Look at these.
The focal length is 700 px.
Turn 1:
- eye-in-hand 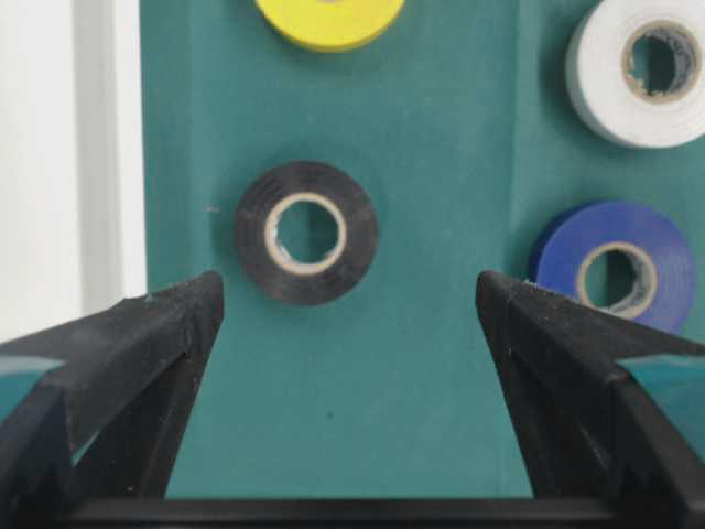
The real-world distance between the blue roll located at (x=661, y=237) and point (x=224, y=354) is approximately 21.5 centimeters.
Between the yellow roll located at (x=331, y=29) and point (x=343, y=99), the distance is 3.5 centimeters.
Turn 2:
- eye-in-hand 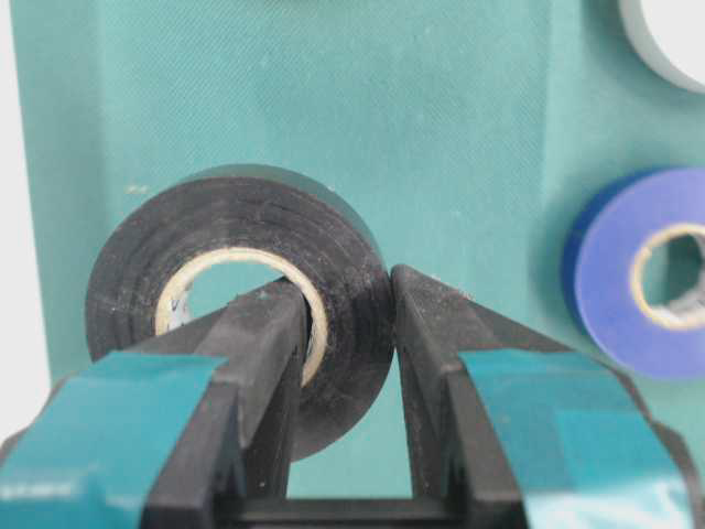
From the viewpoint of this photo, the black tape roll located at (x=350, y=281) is 13.8 centimeters away.
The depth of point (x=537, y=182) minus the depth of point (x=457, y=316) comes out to 13.3 centimeters.
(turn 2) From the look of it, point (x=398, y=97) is 24.5 centimeters from the camera.
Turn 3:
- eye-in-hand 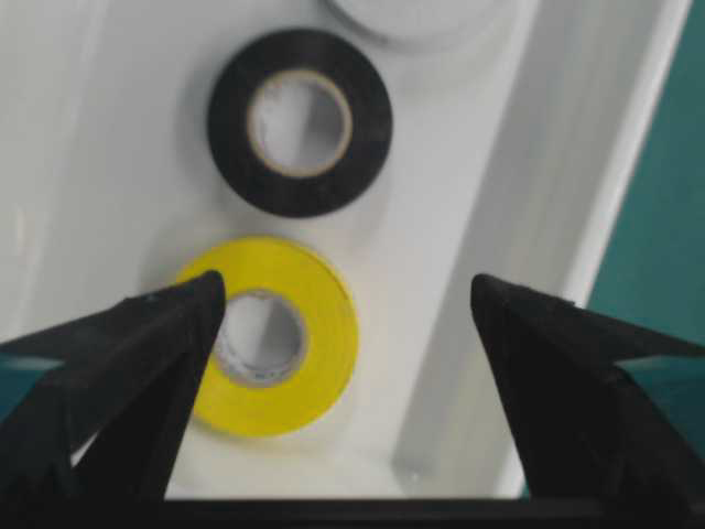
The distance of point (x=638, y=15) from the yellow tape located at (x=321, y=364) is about 16.1 centimeters.
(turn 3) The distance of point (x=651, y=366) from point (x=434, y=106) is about 18.5 centimeters.
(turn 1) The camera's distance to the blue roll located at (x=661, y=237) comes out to 32.4 centimeters.
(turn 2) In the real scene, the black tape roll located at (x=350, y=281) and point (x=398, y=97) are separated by 12.4 centimeters, point to point.
